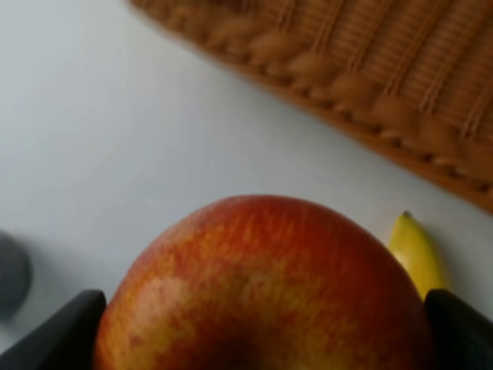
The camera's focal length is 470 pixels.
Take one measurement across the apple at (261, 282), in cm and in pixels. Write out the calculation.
Actual size ≈ 6.2 cm
Endpoints: (122, 282), (411, 282)
Size in the image = 411 − 122 = 289 px
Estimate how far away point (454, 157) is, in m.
0.24
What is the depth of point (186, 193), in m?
0.30
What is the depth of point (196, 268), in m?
0.09
